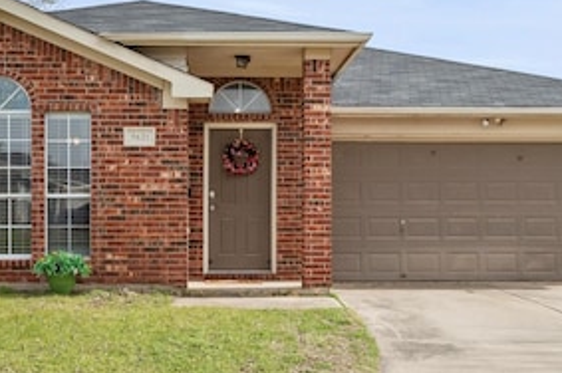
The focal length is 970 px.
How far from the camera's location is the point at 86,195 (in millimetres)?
11848

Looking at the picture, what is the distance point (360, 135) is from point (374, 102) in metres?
0.54

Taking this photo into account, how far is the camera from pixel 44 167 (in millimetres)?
11774

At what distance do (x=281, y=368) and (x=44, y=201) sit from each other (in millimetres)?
5178

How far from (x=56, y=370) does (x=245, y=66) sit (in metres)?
7.01

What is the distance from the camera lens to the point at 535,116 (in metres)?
14.5

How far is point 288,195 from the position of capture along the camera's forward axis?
566 inches

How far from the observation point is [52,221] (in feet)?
38.9

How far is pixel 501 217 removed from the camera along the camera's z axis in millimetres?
14797

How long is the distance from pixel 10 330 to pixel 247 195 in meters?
6.01

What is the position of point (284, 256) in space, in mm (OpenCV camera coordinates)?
(52, 1022, 14395)

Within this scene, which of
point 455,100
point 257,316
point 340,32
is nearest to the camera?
point 257,316

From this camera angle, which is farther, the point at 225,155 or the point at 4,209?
the point at 225,155

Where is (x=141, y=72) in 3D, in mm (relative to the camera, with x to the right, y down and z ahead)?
(-1692, -1389, 11728)

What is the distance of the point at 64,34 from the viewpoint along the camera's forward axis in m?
11.5

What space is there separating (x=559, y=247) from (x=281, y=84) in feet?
15.9

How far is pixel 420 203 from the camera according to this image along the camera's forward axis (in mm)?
14700

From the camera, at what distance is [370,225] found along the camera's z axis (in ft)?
48.0

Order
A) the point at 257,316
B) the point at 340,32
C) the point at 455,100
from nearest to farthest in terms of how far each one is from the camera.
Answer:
1. the point at 257,316
2. the point at 340,32
3. the point at 455,100

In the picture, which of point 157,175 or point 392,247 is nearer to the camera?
point 157,175

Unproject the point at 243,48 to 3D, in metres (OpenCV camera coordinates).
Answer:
(-0.49, -1.79, 12.56)

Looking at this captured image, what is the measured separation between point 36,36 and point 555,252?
8.27 meters

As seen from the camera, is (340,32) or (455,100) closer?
(340,32)
